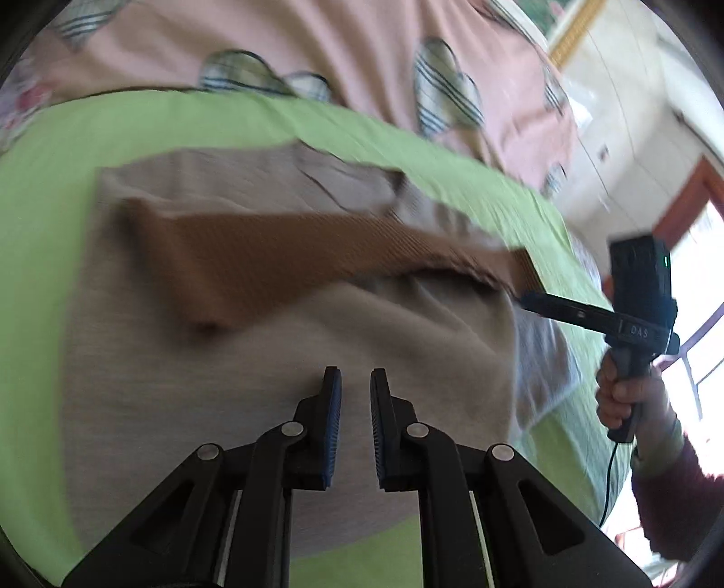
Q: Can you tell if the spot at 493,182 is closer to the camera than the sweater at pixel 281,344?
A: no
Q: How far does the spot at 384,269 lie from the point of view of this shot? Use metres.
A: I'd say 0.175 metres.
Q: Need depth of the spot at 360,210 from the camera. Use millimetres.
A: It's roughly 265 millimetres from the lens.
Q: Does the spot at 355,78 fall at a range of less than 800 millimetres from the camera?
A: yes
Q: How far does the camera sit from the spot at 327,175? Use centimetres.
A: Around 26.2 centimetres.
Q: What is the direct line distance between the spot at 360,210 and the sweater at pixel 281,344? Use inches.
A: 7.1 inches or so.
